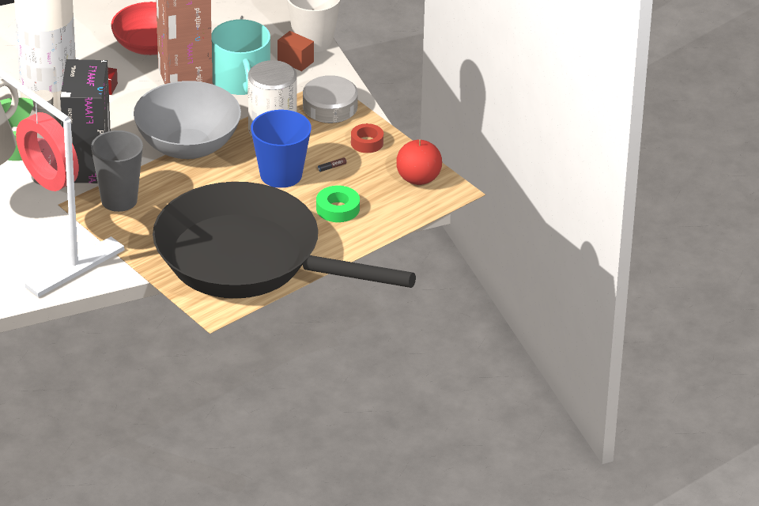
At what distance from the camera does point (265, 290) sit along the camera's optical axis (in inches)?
182.15

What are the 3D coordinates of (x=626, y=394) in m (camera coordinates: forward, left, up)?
(5.395, -0.413, -0.236)

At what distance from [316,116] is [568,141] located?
1.356 feet

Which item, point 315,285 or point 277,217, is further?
point 315,285

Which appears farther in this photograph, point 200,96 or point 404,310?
point 404,310

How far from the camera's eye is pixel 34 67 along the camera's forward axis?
4915 mm

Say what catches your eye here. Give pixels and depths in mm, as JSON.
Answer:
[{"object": "box", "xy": [85, 109], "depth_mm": 4745}]

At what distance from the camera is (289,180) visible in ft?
15.829

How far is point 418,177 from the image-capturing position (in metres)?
4.810

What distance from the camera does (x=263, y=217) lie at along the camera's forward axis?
4.768 meters

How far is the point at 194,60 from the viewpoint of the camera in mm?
4986

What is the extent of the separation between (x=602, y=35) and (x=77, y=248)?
858mm

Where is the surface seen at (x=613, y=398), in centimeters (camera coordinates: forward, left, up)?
(517.4, -37.6, -23.3)

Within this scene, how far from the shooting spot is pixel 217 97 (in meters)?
4.932

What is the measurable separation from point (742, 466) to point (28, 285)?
1301mm

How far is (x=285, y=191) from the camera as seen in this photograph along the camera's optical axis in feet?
15.591

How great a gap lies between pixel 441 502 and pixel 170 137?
760 mm

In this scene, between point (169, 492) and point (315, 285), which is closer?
point (169, 492)
